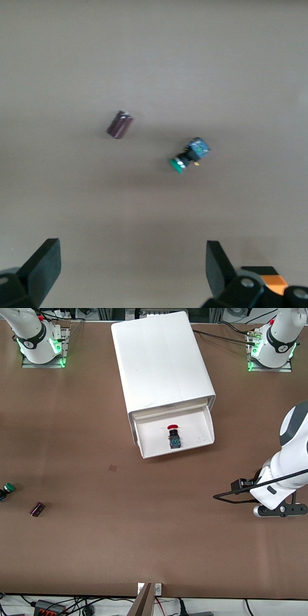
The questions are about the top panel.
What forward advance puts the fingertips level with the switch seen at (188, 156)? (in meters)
0.336 m
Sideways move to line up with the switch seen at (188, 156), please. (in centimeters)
Right: 8.7 cm
